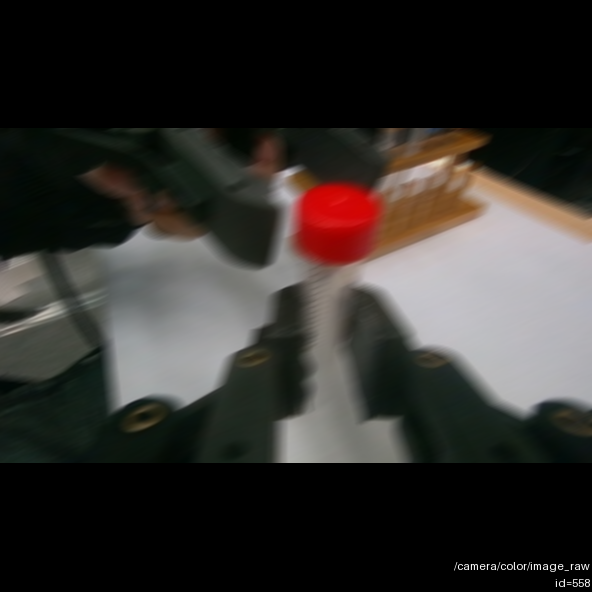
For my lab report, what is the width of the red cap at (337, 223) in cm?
The physical width of the red cap at (337, 223) comes out to 1.6 centimeters.
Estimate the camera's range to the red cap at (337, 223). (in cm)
The z-distance from the camera to the red cap at (337, 223) is 5.5 centimeters.
